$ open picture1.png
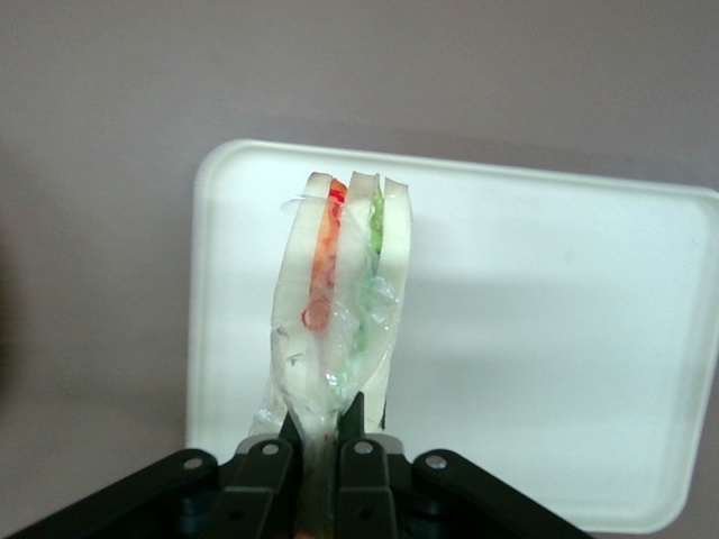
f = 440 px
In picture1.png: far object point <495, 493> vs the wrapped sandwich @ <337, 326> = wrapped sandwich @ <337, 326>
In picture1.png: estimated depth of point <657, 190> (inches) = 12
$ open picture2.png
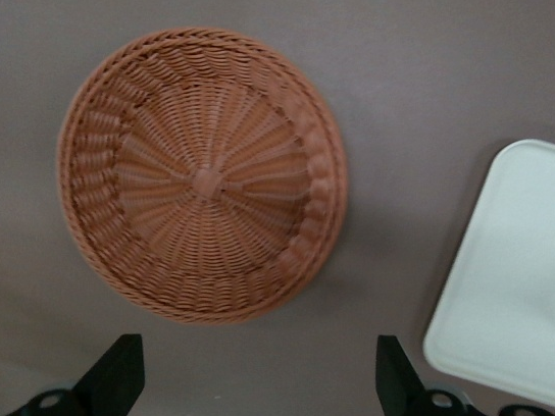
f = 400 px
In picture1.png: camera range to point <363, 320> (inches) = 6
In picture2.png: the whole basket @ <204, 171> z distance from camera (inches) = 17
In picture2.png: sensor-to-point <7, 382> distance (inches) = 21
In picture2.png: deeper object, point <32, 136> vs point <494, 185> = point <32, 136>
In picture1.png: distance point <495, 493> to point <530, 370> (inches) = 10
